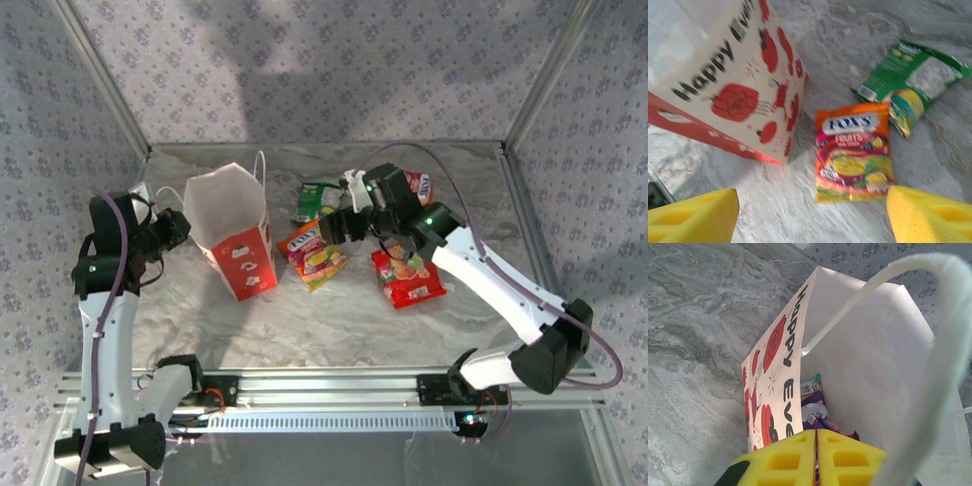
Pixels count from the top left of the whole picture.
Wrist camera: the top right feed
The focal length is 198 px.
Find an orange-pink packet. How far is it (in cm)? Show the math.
Location: (855, 152)
Opposite edges: (850, 105), (855, 201)
Span in the image = sqrt((855 - 850)^2 + (201 - 105)^2) = 96 px
Actual span: about 16.3 cm
Depth = focal length * actual span / span in the image = 198 * 16.3 / 96 = 33.6 cm
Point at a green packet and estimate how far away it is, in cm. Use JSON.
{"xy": [911, 81], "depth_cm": 32.1}
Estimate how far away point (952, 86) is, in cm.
33.9
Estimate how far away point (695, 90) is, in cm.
17.8
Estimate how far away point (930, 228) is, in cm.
6.2
